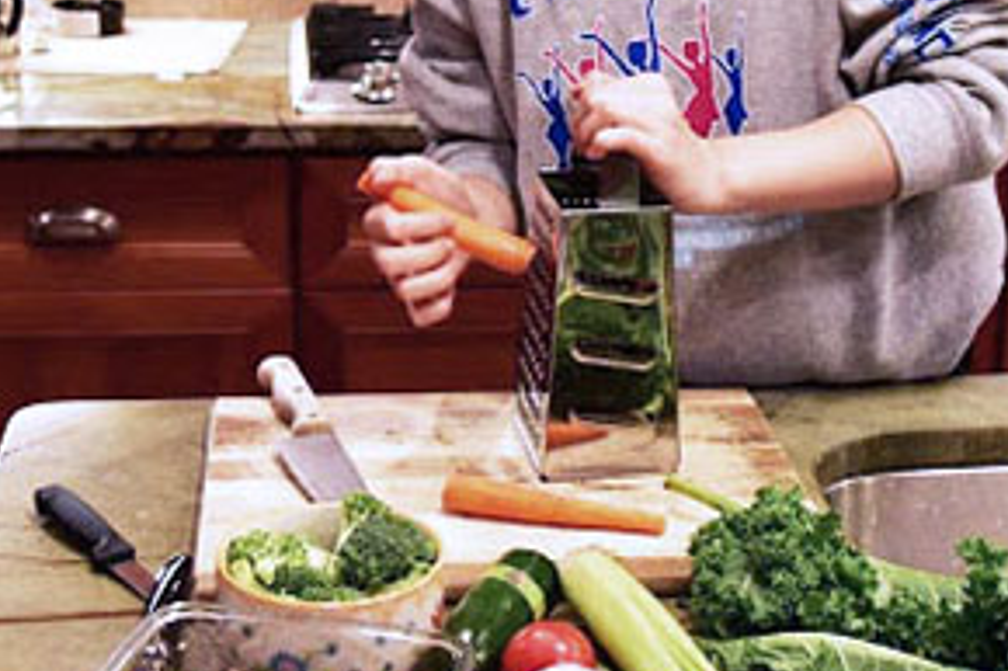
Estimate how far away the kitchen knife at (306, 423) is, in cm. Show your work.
Opposite edges: (259, 364), (340, 503)
True size across the view: about 11.3 cm
Size in the image = sqrt((340 - 259)^2 + (503 - 364)^2) = 161 px
Focal length: about 1950 px
Depth = focal length * true size / size in the image = 1950 * 11.3 / 161 = 136.9 cm
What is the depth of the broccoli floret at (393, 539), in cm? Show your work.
Opposite edges: (331, 550), (441, 550)
True size across the view: about 6.4 cm
Size in the image = 441 - 331 = 110 px
Depth = focal length * true size / size in the image = 1950 * 6.4 / 110 = 113.5 cm
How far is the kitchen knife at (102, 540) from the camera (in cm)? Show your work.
Opposite edges: (33, 509), (191, 595)
True size across the view: about 11.9 cm
Size in the image = sqrt((191 - 33)^2 + (595 - 509)^2) = 180 px
Depth = focal length * true size / size in the image = 1950 * 11.9 / 180 = 128.9 cm
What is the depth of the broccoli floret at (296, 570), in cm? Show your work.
Opposite edges: (222, 569), (354, 590)
True size across the view: about 7.8 cm
Size in the image = sqrt((354 - 222)^2 + (590 - 569)^2) = 134 px
Depth = focal length * true size / size in the image = 1950 * 7.8 / 134 = 113.5 cm
